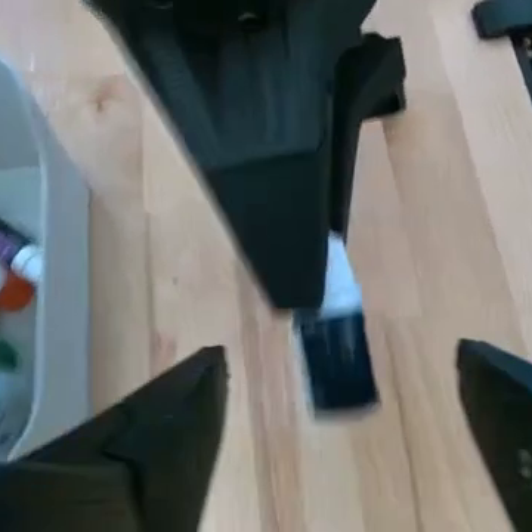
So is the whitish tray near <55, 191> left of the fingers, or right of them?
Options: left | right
left
